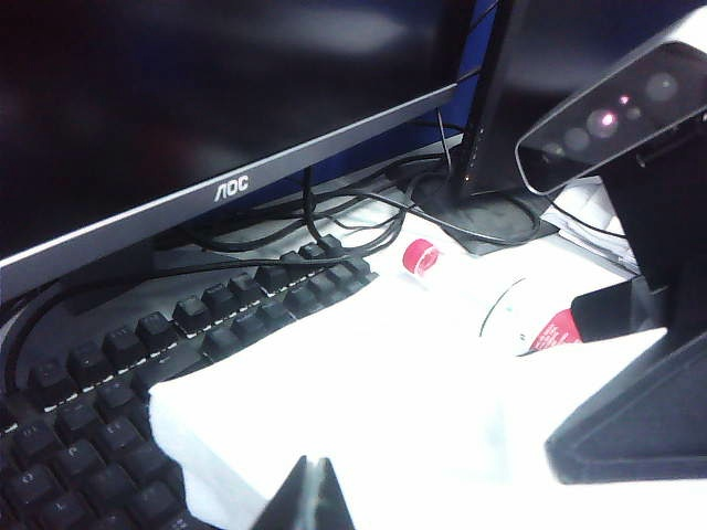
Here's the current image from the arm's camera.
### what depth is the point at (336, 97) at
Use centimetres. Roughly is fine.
The depth is 32 cm.

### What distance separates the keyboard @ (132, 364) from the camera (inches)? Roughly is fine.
About 11 in.

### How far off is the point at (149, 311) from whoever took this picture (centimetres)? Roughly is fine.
Somewhere near 35 cm.

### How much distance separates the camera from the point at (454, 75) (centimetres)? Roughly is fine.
That's 47 cm.

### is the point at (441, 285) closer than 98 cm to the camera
Yes.

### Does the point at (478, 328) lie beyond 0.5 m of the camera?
No.

